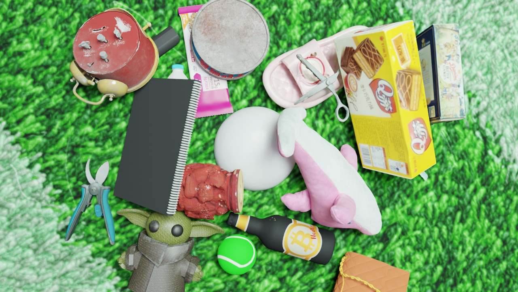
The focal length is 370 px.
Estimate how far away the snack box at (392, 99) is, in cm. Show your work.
Opposite edges: (378, 25), (403, 178)
Physical span across the line of sight ≈ 24.4 cm
Span in the image = √((403 - 378)² + (178 - 25)²) = 155 px
Distance from the camera = focal length × physical span / span in the image = 370 × 24.4 / 155 = 58.2 cm
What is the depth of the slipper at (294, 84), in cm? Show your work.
Opposite edges: (262, 75), (367, 27)
Physical span across the line of sight ≈ 20.1 cm
Span in the image = √((367 - 262)² + (75 - 27)²) = 115 px
Distance from the camera = focal length × physical span / span in the image = 370 × 20.1 / 115 = 64.7 cm
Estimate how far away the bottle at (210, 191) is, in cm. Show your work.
Opposite edges: (179, 191), (243, 191)
Physical span across the line of sight ≈ 10.4 cm
Span in the image = 243 - 179 = 64 px
Distance from the camera = focal length × physical span / span in the image = 370 × 10.4 / 64 = 60.1 cm
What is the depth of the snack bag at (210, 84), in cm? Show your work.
Opposite edges: (196, 4), (215, 115)
Physical span across the line of sight ≈ 19.6 cm
Span in the image = √((215 - 196)² + (115 - 4)²) = 113 px
Distance from the camera = focal length × physical span / span in the image = 370 × 19.6 / 113 = 64.2 cm
